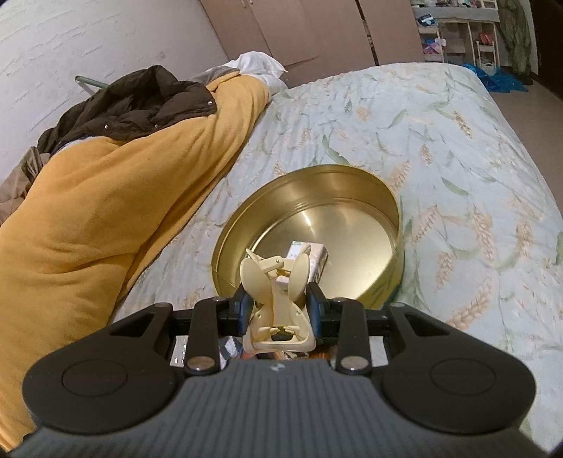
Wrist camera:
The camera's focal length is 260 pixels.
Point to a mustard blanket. (105, 211)
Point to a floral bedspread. (457, 158)
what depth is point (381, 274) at 243mm.
